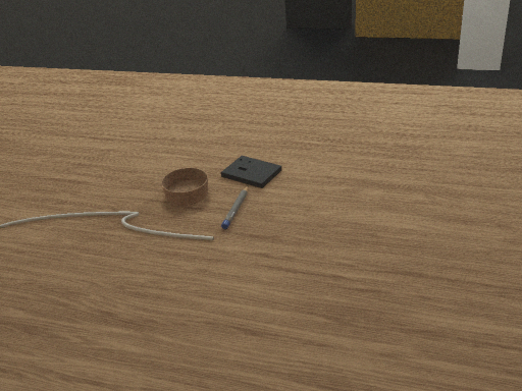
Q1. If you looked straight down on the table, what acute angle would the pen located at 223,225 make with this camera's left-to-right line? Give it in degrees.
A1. Around 73 degrees

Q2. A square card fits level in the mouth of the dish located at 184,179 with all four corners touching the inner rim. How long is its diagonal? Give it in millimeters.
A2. Around 70 millimeters

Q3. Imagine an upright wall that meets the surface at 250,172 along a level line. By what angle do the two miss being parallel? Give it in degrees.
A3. Around 89 degrees

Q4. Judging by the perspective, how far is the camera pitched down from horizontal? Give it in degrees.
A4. Around 34 degrees

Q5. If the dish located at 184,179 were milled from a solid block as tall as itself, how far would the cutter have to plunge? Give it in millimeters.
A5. Around 21 millimeters

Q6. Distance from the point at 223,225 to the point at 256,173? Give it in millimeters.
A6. Around 140 millimeters

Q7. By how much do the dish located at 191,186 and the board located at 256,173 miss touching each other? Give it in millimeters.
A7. Around 33 millimeters

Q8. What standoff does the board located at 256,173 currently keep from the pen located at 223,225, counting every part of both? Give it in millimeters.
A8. Around 9 millimeters

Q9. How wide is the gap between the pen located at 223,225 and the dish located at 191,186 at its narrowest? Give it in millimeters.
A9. Around 52 millimeters

